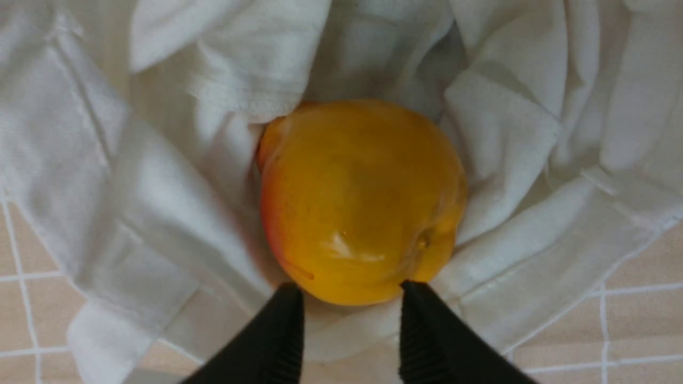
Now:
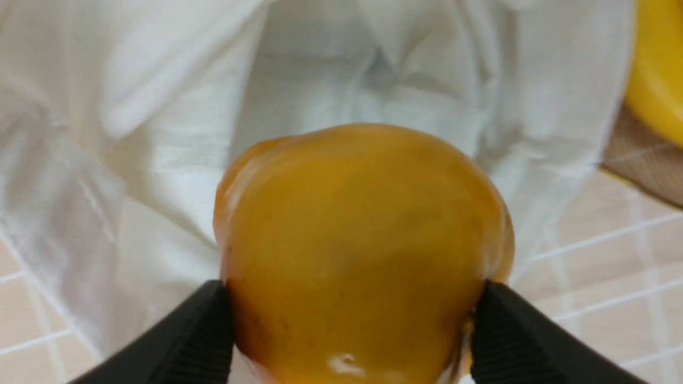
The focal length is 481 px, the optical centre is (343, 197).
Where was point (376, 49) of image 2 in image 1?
[453, 22]
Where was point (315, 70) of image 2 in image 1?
[377, 32]
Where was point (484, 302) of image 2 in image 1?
on the gripper
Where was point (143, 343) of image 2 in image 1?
on the gripper
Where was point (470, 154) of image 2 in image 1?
[542, 170]
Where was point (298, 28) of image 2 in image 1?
out of view
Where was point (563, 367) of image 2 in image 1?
on the gripper
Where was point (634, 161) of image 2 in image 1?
out of view
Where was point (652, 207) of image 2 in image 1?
out of view
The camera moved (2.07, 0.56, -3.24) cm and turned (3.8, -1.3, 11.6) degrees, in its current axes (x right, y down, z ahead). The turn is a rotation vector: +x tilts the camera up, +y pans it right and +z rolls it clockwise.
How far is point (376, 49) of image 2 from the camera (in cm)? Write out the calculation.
Match in image 1: (453, 22)
Lens distortion: small
With the camera's turn undone = (453, 22) rotated by (-3.8, 1.3, -11.6) degrees = (428, 37)
Parallax in x = 428 - 376 = 52 px
Pixels from centre = 428 - 343 = 85 px
Depth = (focal length * move right - pixels from centre * move ahead) / parallax = (481 * 2.07 - 85 * (-3.24)) / 52 = (995.67 - (-275.4)) / 52 = 1271.07 / 52 = 24.4 cm
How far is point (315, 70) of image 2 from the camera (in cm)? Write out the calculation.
Match in image 1: (377, 32)
Lens distortion: small
With the camera's turn undone = (377, 32) rotated by (-3.8, 1.3, -11.6) degrees = (357, 62)
Parallax in x = 357 - 315 = 42 px
Pixels from centre = 357 - 343 = 14 px
Depth = (focal length * move right - pixels from centre * move ahead) / parallax = (481 * 2.07 - 14 * (-3.24)) / 42 = (995.67 - (-45.36)) / 42 = 1041.03 / 42 = 24.8 cm
